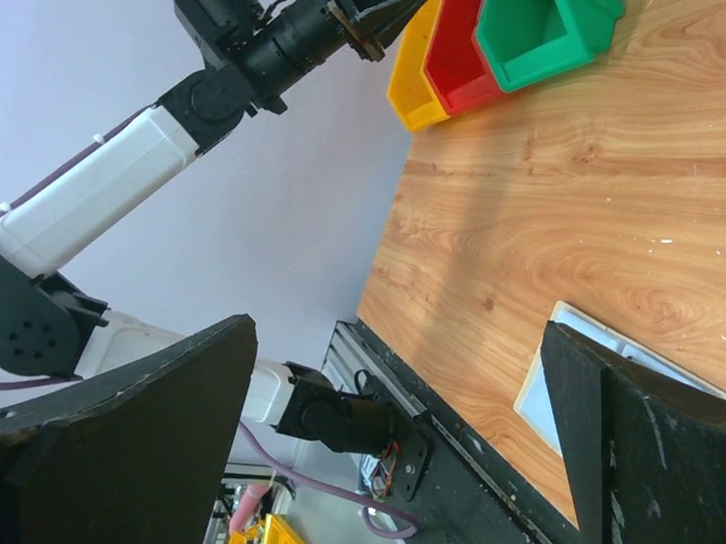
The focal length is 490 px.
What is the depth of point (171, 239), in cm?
73.2
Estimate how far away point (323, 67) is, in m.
0.765
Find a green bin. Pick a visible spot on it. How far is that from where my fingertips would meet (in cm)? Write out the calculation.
Where the fingertips would meet: at (396, 328), depth ≈ 14.9 cm
Green bin: at (570, 39), depth ≈ 41.7 cm
Ahead = object depth - fingertip depth = 41.7 - 14.9 = 26.8 cm
Right of the fingertips ≈ 13.9 cm
Down from the fingertips ≈ -21.7 cm
Total distance = √(ahead² + right² + down²) = √(26.8² + 13.9² + (-21.7)²) = 37.2 cm
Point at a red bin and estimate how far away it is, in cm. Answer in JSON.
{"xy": [455, 68], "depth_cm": 60.8}
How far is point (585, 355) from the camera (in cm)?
11.2
